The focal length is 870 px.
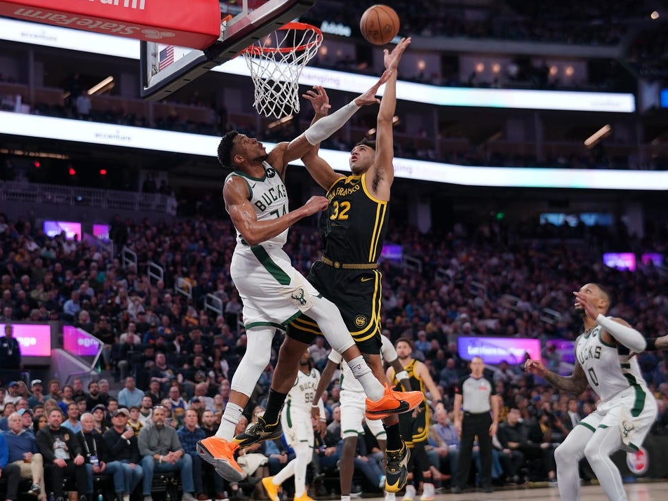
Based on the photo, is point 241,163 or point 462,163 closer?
point 241,163

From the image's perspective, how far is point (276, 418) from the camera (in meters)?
7.22

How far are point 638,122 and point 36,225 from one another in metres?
27.9

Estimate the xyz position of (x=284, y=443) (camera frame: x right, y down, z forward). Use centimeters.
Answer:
(-80, 313, 1407)

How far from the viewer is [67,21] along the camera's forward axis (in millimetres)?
7444

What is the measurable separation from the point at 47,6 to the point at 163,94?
5.74 feet

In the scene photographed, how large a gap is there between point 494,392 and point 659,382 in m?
8.68

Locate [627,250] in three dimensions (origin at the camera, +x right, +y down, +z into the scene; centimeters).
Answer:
(1254, 2, 3744)

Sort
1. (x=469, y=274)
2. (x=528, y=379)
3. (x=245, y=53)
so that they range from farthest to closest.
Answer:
(x=469, y=274), (x=528, y=379), (x=245, y=53)

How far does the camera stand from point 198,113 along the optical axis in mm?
32709

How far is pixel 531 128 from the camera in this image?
131 ft

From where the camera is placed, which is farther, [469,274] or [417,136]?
[417,136]

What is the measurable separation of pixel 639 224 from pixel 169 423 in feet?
104

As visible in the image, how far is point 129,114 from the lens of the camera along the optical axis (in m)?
29.0

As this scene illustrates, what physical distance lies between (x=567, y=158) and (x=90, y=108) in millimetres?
20233

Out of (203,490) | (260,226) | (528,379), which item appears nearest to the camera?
(260,226)

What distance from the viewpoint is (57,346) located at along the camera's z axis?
1837 cm

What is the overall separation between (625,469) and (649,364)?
8142 mm

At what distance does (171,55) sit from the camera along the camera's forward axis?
28.4ft

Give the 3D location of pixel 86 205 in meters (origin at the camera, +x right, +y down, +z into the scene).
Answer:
(-8.19, -1.50, 28.64)

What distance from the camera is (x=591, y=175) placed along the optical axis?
37128 mm

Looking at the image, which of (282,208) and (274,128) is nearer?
(282,208)

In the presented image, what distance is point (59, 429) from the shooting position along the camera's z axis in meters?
12.0
